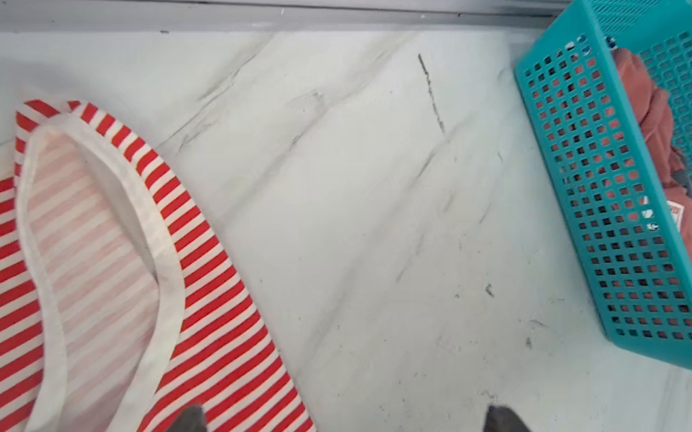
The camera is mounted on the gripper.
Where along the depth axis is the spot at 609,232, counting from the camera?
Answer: 422 millimetres
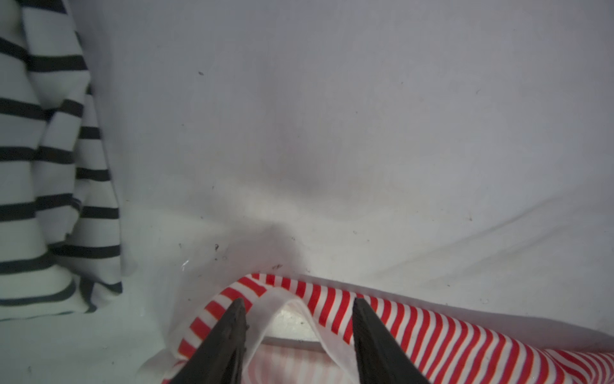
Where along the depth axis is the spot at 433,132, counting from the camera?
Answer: 119 millimetres
